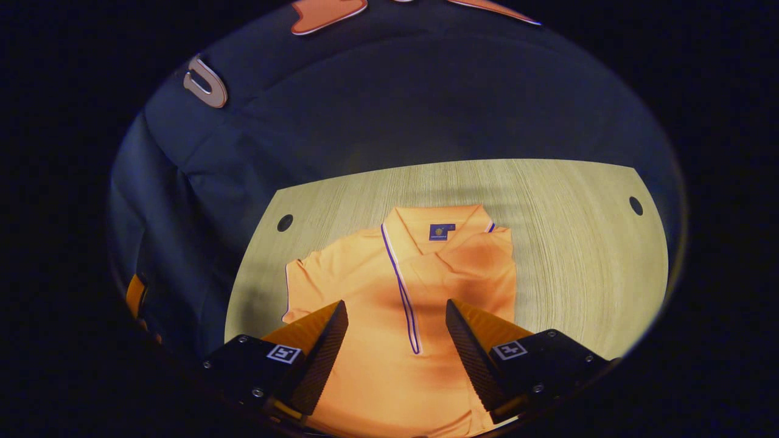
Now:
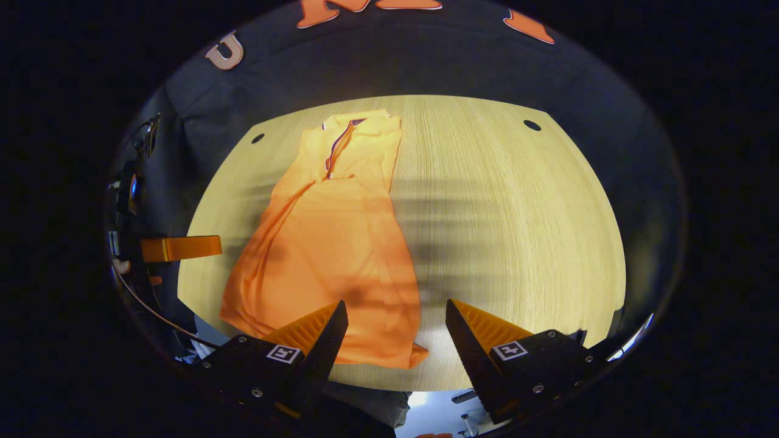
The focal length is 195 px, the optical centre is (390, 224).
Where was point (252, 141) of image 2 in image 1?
[279, 221]
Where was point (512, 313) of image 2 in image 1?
out of view
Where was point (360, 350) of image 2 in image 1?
out of view
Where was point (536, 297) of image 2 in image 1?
out of view
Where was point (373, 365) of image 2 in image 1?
out of view
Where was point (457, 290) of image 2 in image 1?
out of view
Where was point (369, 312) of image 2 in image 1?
out of view
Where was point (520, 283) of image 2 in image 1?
out of view
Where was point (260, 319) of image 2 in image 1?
out of view
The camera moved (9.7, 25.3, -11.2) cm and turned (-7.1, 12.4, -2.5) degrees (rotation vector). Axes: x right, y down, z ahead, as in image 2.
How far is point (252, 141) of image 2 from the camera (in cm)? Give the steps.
Same point in image 1: (279, 221)
Lens distortion: too large to triangulate
Depth ≈ 49.3 cm
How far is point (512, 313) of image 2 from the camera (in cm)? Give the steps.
Same point in image 1: out of view, so can't triangulate
Depth ≈ 19.0 cm
